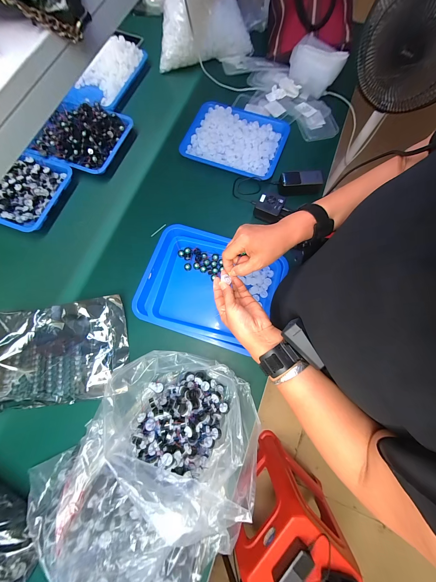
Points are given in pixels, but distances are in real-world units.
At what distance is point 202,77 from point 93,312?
875 millimetres

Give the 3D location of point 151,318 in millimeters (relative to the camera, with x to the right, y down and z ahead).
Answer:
(-178, 75, 556)

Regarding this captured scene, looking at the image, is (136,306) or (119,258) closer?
(136,306)

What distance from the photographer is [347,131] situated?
837 millimetres

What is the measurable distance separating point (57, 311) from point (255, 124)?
0.859 meters

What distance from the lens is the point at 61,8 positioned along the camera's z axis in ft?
0.776

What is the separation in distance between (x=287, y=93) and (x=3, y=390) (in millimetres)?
1246

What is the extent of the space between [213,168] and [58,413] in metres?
0.958

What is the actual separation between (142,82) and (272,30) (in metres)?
0.528

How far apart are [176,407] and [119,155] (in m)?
0.816

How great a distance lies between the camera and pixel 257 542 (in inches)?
28.03

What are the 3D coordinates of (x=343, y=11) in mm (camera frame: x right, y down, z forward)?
(416, -929, 690)

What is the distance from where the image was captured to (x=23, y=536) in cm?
42.5

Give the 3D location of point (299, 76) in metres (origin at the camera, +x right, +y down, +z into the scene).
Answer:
(0.283, -0.746, 0.721)

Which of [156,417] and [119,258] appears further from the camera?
[119,258]

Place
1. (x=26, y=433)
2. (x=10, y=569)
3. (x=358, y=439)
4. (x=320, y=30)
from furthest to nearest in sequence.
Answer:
(x=320, y=30) > (x=26, y=433) > (x=10, y=569) > (x=358, y=439)

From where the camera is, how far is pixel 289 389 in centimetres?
28.8

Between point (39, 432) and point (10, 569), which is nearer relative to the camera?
point (10, 569)

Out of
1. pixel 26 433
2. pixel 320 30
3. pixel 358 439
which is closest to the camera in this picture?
pixel 358 439

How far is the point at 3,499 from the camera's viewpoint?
1.512 feet

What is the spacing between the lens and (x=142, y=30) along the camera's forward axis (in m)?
0.746

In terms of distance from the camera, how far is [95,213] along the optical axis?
0.721 m

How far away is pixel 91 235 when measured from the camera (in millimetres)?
730
